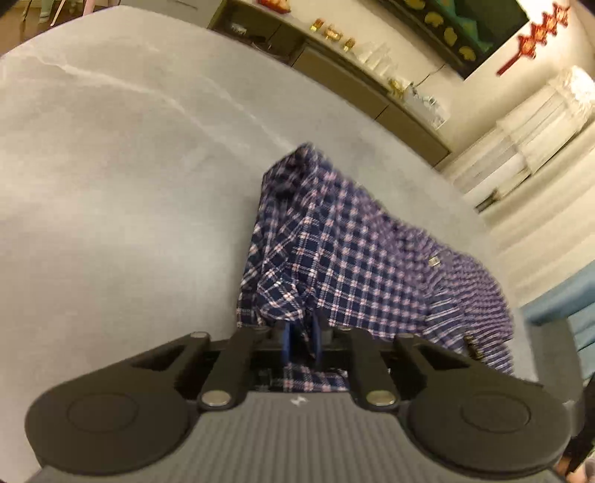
Q: What is the depth value of the spot at x=161, y=317?
A: ~0.115 m
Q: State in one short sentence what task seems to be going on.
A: The gripper seems to be folding or handling a piece of checked clothing.
Q: Nearer to camera: the table near x=112, y=186, or the spot at x=531, y=246?
A: the table near x=112, y=186
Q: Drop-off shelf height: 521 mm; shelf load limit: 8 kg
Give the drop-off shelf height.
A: 521 mm
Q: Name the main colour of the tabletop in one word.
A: Grey
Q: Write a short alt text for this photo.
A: Robot gripper holding checked fabric on a table
